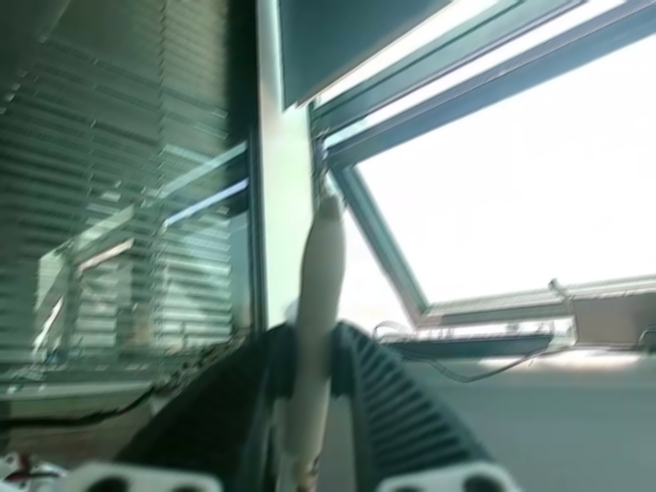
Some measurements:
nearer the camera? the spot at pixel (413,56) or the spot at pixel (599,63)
spot at pixel (599,63)

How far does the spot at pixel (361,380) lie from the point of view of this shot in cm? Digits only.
10.2

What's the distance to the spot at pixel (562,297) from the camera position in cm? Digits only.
83.3

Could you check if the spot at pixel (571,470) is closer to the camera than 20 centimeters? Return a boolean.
False

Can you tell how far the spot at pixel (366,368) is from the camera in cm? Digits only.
10.6

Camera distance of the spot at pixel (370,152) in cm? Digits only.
98.5

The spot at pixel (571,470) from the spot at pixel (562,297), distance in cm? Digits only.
42.0

